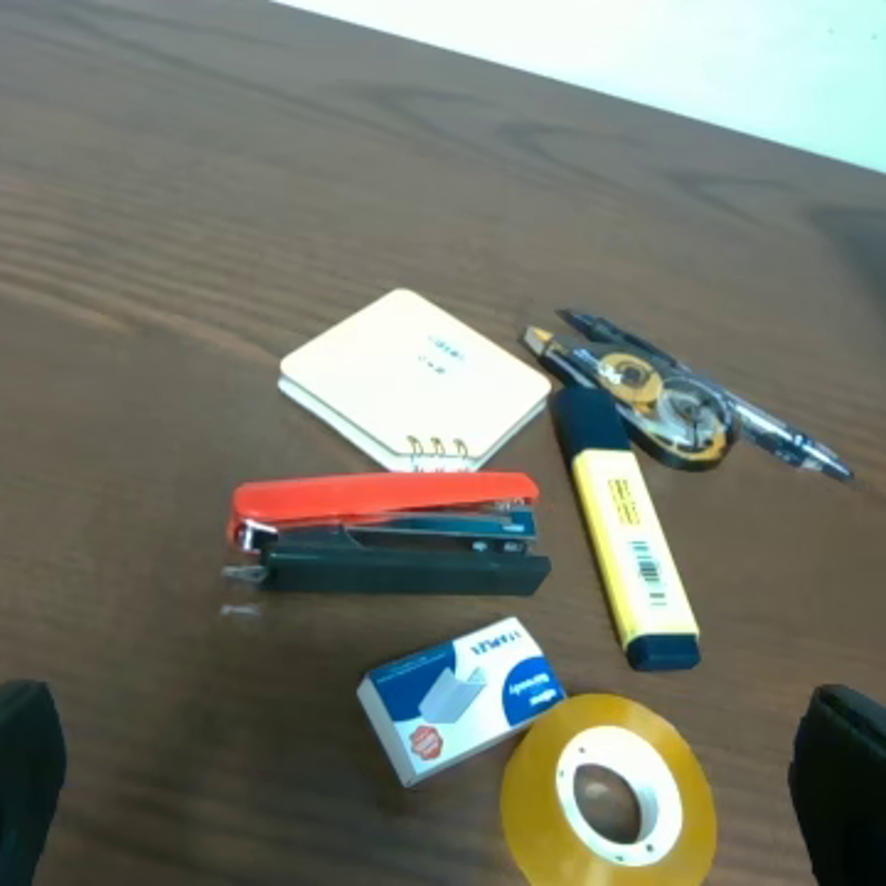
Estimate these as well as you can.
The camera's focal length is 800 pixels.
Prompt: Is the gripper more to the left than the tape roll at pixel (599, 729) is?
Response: yes

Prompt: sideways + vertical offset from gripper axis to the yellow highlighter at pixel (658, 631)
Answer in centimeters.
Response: 7.5 to the right, 9.2 down

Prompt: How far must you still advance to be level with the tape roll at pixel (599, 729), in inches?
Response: 3.7

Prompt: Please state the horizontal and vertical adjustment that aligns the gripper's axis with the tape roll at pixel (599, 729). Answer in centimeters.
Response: 5.0 to the right, 9.6 down

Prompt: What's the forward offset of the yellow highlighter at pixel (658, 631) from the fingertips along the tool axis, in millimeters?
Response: 130

